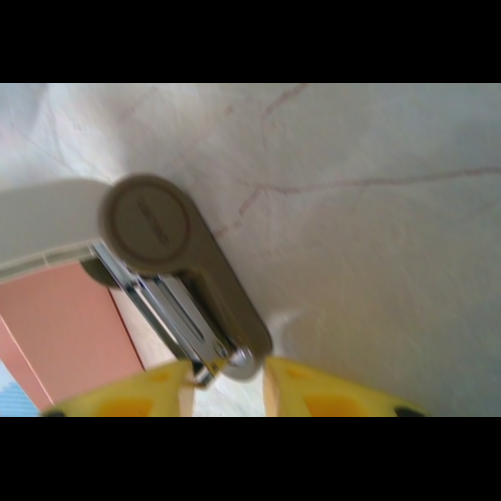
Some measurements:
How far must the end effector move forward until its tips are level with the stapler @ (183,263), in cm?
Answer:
around 0.6 cm
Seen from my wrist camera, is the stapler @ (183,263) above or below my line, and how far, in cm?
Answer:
3.1 cm up
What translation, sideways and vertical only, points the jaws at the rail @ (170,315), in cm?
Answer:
1.5 cm left and 1.8 cm up
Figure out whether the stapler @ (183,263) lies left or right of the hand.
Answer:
left
